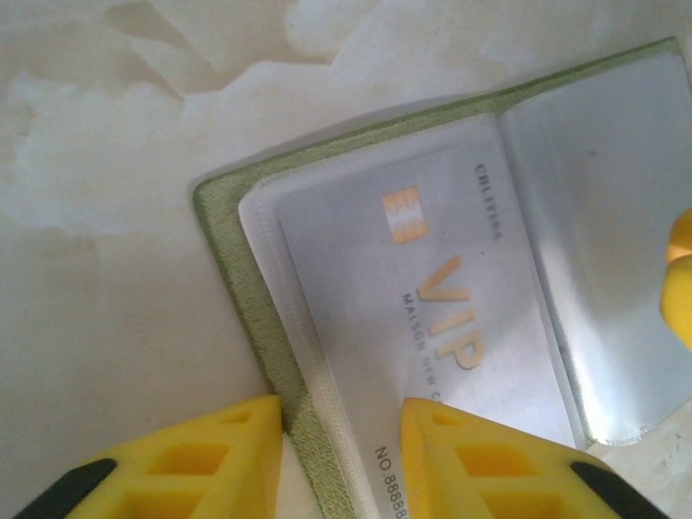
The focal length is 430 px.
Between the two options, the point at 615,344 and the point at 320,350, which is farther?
the point at 615,344

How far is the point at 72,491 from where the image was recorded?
0.183 ft

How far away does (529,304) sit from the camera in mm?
111

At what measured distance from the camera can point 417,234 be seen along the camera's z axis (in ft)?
0.33

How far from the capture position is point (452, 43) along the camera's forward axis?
4.30 inches

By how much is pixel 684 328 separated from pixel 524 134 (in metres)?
0.06

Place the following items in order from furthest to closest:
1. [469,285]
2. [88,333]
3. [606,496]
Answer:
1. [469,285]
2. [88,333]
3. [606,496]

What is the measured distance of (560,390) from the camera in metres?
0.11

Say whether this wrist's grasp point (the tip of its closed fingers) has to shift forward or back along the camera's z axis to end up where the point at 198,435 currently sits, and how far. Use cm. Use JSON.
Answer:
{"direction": "back", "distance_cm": 2.2}

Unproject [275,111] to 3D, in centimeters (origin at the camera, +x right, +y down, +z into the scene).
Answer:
(-1.4, -3.3, 9.4)

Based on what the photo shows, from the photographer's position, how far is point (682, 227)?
0.10 metres

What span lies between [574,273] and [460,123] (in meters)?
0.05

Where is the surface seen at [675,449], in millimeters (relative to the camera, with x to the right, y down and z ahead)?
(113, 63, 142)

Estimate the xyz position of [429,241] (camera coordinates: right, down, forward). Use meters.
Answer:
(0.022, -0.005, 0.102)

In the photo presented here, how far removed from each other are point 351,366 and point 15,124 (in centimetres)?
8.2

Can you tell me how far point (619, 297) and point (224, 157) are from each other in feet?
0.36

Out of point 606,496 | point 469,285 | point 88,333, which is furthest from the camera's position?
point 469,285

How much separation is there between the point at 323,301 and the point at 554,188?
0.238 feet

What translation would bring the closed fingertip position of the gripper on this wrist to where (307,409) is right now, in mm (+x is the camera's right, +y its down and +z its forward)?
(-8, -1, 3)

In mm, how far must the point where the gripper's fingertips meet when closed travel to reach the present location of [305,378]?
12

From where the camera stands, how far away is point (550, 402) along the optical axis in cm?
11.3

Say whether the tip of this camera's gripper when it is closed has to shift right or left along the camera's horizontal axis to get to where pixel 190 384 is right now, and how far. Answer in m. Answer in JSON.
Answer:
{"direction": "left", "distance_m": 0.032}

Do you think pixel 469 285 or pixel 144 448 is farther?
pixel 469 285

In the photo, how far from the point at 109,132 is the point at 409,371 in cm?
8.2

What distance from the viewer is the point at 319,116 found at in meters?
0.10

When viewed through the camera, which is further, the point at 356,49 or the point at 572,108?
the point at 572,108

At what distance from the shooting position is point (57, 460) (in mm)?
81
